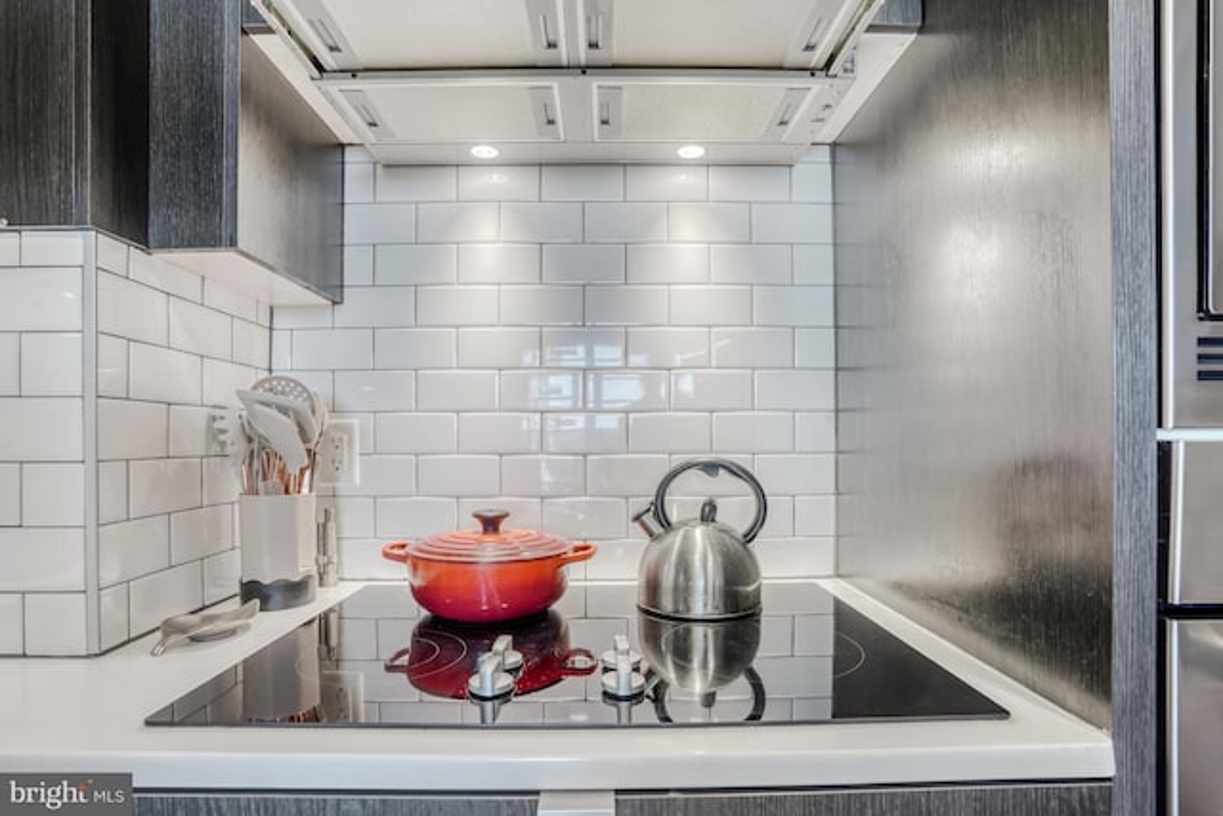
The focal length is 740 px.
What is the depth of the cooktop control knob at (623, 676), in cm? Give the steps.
Edge pixels: (623, 652), (623, 700)
True span: about 5.5 cm
Span in the image = 700 - 652 = 48 px
Distance from the camera = focal length * true span / span in the image = 740 * 5.5 / 48 = 84.8 cm
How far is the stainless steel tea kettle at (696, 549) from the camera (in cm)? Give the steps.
Edge pixels: (699, 458), (699, 620)
True span: about 25.3 cm
Span in the image = 620 - 458 = 162 px
Distance from the camera = focal length * true span / span in the image = 740 * 25.3 / 162 = 115.6 cm
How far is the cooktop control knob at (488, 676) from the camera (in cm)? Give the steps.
Edge pixels: (491, 652), (491, 700)
True span: about 5.4 cm
Span in the image = 700 - 652 = 48 px
Distance from the camera = focal length * true span / span in the image = 740 * 5.4 / 48 = 83.3 cm
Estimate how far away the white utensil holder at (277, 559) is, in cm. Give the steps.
Edge pixels: (277, 495), (277, 610)
True span: about 19.1 cm
Span in the image = 610 - 495 = 115 px
Distance from the camera = focal length * true span / span in the image = 740 * 19.1 / 115 = 122.9 cm
